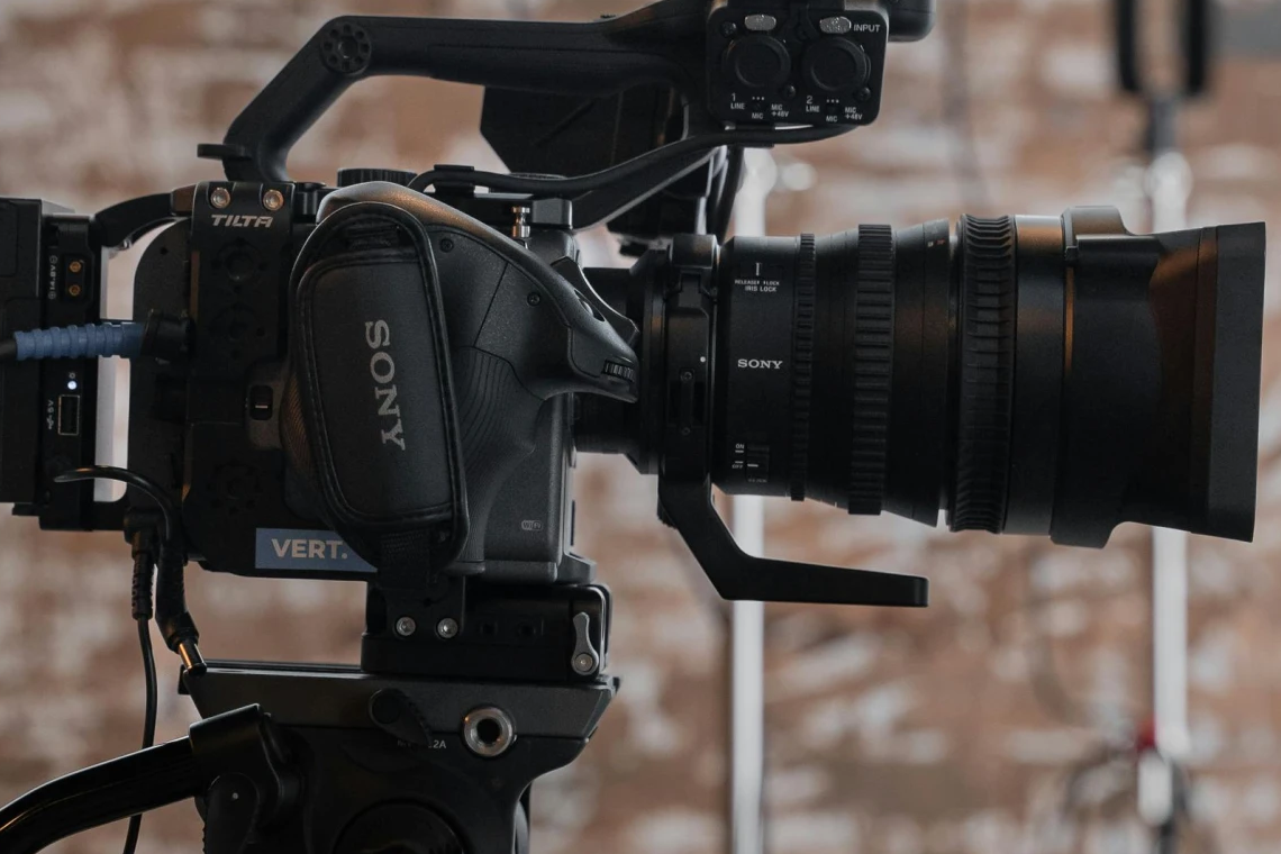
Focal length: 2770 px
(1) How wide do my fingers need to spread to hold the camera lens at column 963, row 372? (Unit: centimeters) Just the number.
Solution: 11.3
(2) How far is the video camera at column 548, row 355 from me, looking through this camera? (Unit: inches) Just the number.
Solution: 37.9
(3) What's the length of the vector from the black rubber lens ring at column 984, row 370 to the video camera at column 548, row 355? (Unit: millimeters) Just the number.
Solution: 159
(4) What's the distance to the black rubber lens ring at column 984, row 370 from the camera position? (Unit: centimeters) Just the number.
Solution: 99.4
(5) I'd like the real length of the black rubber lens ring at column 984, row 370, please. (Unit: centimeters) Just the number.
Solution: 11.4
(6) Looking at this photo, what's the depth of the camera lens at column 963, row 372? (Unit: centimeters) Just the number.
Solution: 99.6
